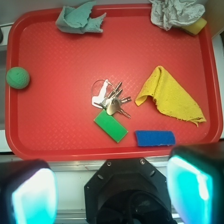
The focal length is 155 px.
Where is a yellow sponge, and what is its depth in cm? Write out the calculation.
Pixel: (195, 26)
Endpoints: (186, 31), (207, 22)
Span in the image = √((207 - 186)² + (31 - 22)²) = 23 px
True span ≈ 4.2 cm
Distance from the camera = focal length × true span / span in the image = 155 × 4.2 / 23 = 28.3 cm
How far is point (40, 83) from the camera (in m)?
0.296
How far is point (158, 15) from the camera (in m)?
0.306
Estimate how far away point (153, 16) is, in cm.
30.9
